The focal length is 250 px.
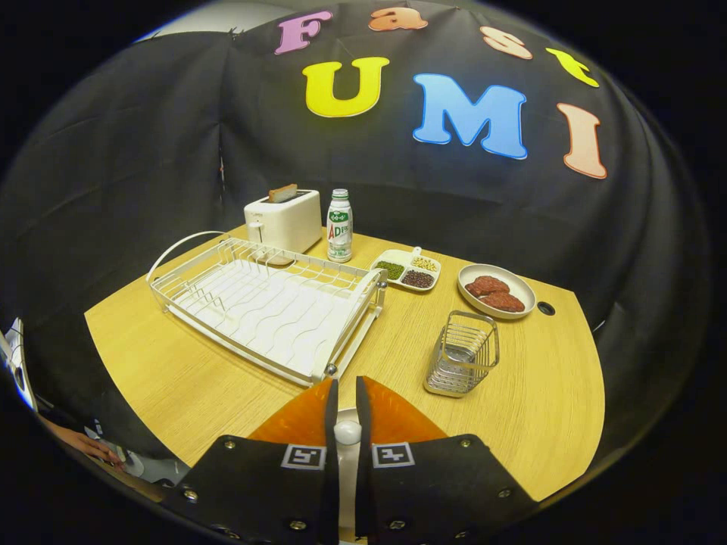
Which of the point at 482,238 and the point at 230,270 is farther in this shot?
the point at 482,238

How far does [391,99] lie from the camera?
571mm

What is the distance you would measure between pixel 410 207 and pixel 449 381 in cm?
61.8

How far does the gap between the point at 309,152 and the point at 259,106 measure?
342mm

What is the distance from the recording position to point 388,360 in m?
0.350

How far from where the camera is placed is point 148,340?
320mm

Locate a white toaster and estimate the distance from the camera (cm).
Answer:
(283, 219), 52.4 cm

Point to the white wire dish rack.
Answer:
(272, 306)

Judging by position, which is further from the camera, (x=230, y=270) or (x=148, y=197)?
(x=148, y=197)

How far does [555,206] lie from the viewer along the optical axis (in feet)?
1.862

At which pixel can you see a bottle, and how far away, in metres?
[339, 225], 0.565 metres

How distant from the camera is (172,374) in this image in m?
0.267

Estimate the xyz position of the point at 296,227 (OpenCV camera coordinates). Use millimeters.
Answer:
(-161, -126, 577)

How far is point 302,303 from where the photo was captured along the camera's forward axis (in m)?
0.443

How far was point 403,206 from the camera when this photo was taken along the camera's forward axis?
760mm

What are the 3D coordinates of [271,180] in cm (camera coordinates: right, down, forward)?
(-35.0, -41.4, 85.5)

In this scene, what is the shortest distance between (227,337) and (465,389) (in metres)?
0.332

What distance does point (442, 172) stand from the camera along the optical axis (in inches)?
25.99

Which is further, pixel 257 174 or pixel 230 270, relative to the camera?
pixel 257 174

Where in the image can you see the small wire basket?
(463, 353)

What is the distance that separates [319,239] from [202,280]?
1.223 ft
